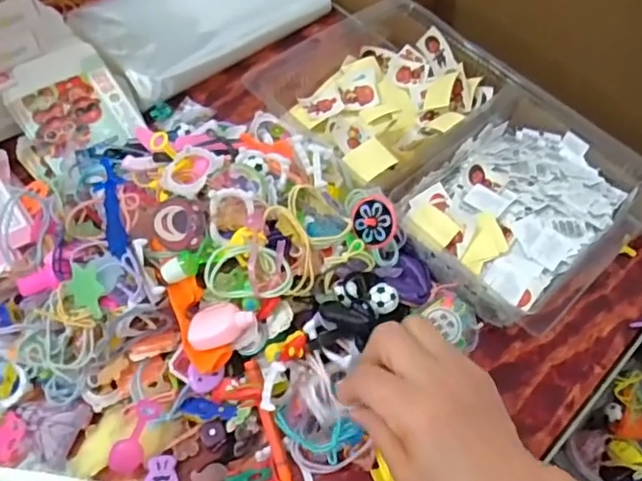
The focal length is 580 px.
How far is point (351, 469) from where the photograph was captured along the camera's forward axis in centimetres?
39.2

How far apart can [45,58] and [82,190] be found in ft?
0.53

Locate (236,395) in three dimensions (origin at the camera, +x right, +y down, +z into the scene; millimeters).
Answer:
(-57, 105, 398)

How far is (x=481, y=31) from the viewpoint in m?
1.10

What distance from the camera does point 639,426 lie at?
62.8 centimetres

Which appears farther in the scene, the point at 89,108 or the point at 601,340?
the point at 89,108

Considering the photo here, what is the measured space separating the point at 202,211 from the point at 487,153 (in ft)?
0.86

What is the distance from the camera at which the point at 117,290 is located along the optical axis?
39.9cm

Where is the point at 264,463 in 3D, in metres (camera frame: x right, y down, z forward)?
(-0.037, 0.147, 0.388)

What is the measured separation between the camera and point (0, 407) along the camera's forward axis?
1.298 ft

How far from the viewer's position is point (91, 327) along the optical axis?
1.285 feet

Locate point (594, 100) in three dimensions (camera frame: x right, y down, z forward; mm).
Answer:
(509, -262, 1064)

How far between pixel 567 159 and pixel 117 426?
0.43 meters

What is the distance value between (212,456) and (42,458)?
10.9 centimetres

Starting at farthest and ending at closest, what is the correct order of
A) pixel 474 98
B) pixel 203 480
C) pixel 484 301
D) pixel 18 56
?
pixel 474 98, pixel 18 56, pixel 484 301, pixel 203 480

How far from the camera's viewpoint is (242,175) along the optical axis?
42.9 cm

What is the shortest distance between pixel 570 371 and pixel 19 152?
0.49m

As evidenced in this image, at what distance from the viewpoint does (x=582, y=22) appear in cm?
95.6

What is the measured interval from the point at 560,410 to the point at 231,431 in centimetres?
23.8

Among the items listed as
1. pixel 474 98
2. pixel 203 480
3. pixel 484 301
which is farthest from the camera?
pixel 474 98

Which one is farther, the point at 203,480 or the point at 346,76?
the point at 346,76

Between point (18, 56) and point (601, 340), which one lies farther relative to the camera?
point (18, 56)

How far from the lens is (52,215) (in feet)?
1.44
